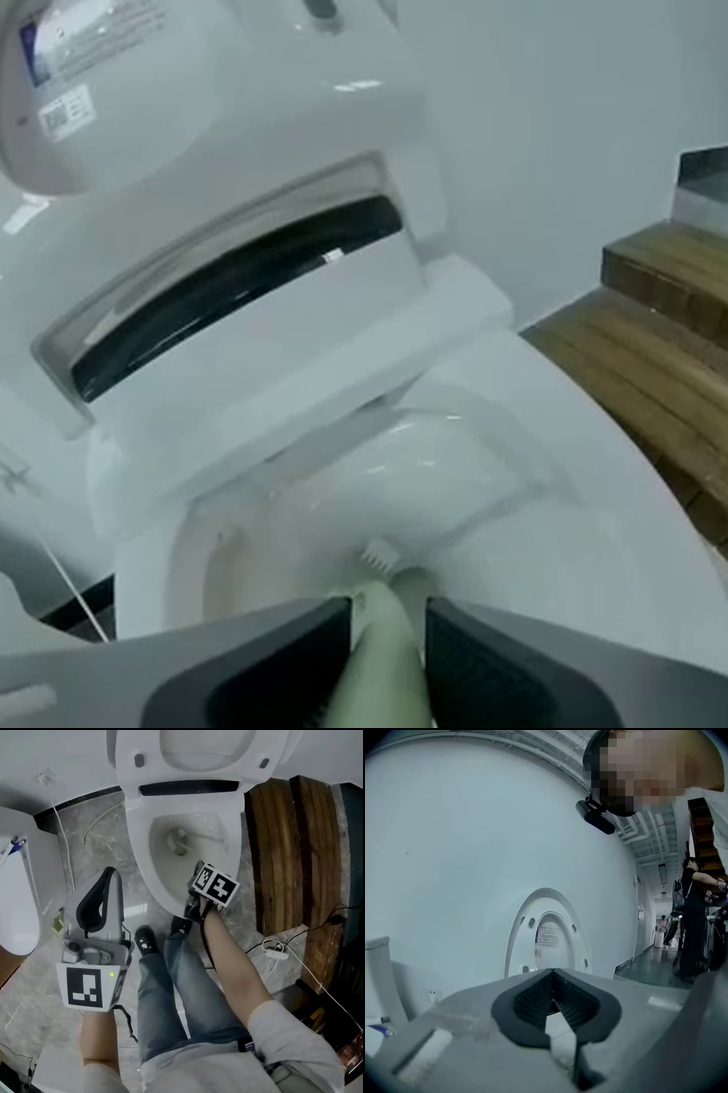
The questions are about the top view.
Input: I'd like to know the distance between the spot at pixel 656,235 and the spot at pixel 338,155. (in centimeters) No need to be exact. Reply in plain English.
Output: Taking depth into account, the spot at pixel 656,235 and the spot at pixel 338,155 are 92 centimeters apart.
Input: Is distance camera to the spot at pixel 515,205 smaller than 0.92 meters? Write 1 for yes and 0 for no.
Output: 1
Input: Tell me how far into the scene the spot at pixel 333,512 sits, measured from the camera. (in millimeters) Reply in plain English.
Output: Looking through the camera, the spot at pixel 333,512 is about 348 millimeters away.
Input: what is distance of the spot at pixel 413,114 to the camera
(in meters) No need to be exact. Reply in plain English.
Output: The spot at pixel 413,114 is at a depth of 0.23 meters.
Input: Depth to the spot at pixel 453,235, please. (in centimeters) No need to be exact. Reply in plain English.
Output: The spot at pixel 453,235 sits 55 centimeters from the camera.
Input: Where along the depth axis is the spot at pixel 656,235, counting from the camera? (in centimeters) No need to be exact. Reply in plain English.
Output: The camera sees the spot at pixel 656,235 at a depth of 70 centimeters.
